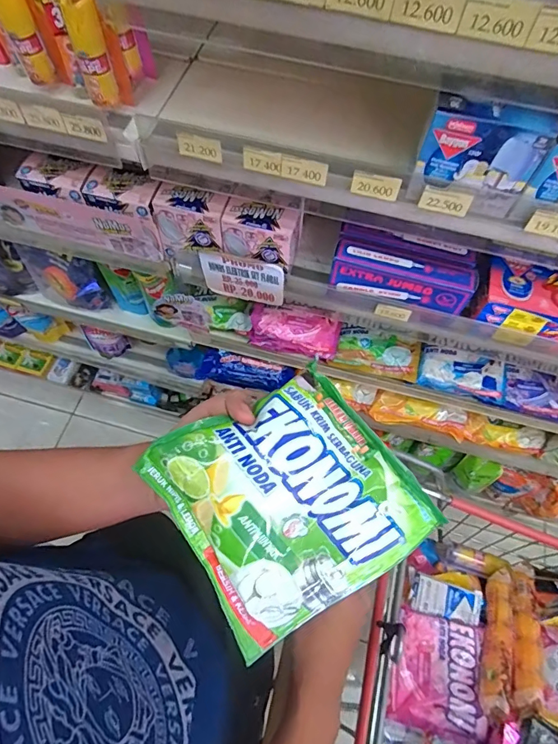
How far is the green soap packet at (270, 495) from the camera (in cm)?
31.4
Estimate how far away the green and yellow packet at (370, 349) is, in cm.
85.5
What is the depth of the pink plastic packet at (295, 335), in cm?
84.9
